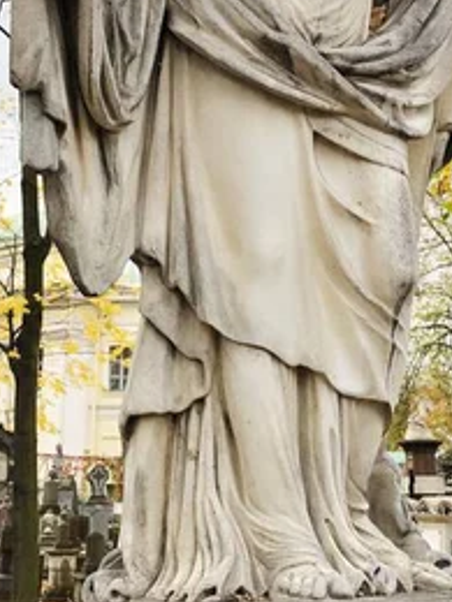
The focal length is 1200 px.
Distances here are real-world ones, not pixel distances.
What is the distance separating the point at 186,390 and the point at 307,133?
75 centimetres

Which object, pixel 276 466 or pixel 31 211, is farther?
pixel 31 211

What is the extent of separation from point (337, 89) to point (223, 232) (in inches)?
19.4

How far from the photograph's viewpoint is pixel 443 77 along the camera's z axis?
338 centimetres

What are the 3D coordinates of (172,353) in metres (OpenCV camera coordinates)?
(-0.14, 0.14, 3.20)

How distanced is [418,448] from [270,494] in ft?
72.5

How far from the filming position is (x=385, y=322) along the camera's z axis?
3.20 metres

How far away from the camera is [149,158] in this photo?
327 centimetres

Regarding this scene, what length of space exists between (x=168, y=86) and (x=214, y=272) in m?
0.56

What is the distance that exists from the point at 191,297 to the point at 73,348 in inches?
654

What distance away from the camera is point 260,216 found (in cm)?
311

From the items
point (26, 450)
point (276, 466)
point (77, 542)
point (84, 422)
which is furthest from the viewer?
point (84, 422)

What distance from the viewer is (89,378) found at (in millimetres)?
22668

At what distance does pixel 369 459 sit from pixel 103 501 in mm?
24217

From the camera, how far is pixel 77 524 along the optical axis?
22649 millimetres

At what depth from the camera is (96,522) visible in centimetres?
2315

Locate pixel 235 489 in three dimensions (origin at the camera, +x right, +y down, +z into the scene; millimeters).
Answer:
(25, 475, 3098)

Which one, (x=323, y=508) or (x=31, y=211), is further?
(x=31, y=211)

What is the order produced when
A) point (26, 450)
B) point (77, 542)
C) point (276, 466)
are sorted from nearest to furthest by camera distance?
point (276, 466) < point (26, 450) < point (77, 542)

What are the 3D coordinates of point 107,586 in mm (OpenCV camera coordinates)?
(-298, 720, 3132)

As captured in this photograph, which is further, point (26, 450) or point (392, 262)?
point (26, 450)

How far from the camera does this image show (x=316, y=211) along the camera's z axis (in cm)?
316

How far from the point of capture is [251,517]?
9.98 feet
